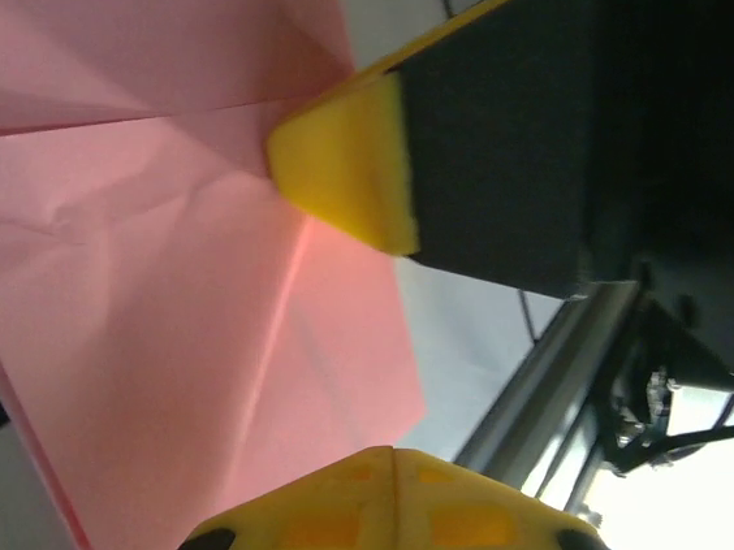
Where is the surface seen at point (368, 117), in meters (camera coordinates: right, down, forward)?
(0.000, -0.027, 0.089)

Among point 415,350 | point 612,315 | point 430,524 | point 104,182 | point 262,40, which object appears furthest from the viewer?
point 612,315

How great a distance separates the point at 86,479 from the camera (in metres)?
0.090

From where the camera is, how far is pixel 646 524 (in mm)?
333

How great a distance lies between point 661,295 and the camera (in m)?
0.101

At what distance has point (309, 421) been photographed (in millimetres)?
126

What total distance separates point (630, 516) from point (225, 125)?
33.2cm

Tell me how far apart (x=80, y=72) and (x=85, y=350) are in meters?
0.048

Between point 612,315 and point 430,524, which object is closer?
point 430,524

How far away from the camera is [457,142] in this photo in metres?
0.088

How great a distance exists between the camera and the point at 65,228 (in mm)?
87

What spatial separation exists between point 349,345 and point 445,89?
73 mm

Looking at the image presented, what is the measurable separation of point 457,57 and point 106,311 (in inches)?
2.92

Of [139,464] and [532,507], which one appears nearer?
[532,507]

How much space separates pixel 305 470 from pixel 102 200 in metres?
0.077

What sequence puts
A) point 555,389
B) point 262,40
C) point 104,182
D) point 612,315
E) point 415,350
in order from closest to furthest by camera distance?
point 104,182
point 262,40
point 415,350
point 555,389
point 612,315

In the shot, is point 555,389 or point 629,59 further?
point 555,389

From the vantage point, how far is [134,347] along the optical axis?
9.6cm

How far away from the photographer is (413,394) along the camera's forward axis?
0.511 ft

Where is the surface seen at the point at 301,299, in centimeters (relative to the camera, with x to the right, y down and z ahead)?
(-1.6, 0.6, 12.4)

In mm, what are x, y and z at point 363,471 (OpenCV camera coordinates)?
(0, 31, 81)

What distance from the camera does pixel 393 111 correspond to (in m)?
0.087

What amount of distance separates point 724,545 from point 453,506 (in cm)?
70.7
